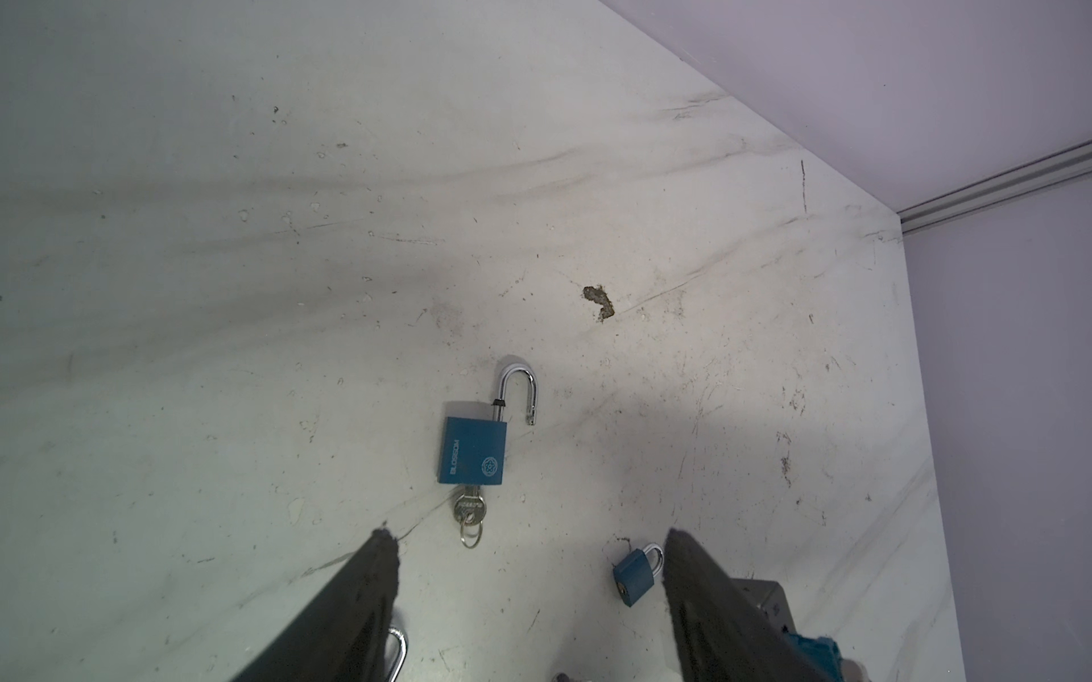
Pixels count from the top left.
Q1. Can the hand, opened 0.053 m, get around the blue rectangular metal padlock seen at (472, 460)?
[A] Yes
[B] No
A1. A

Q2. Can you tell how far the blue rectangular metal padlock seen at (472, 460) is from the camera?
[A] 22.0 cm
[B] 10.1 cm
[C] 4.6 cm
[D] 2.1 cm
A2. A

